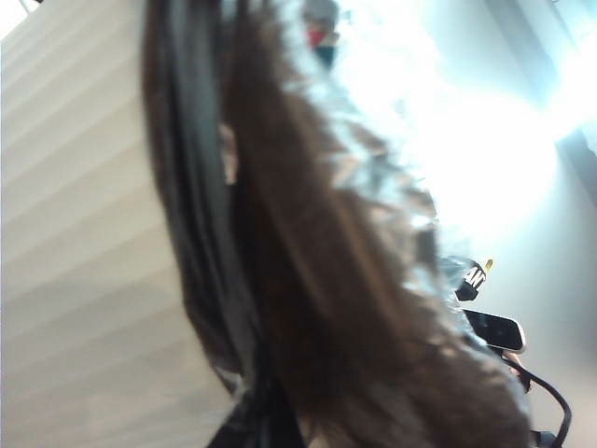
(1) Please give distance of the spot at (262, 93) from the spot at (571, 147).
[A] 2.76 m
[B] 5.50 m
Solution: B
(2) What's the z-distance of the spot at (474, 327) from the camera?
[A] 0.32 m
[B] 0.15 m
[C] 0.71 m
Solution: A
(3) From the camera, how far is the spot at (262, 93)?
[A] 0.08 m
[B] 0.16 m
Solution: A
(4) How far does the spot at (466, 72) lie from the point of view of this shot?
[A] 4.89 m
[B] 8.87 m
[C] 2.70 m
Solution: A
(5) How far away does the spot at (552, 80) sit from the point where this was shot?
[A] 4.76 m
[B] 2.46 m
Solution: A
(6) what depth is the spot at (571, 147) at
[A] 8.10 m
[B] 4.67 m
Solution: B
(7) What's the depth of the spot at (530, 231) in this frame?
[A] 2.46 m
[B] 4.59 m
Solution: B
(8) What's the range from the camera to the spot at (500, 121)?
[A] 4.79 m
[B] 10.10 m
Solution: A
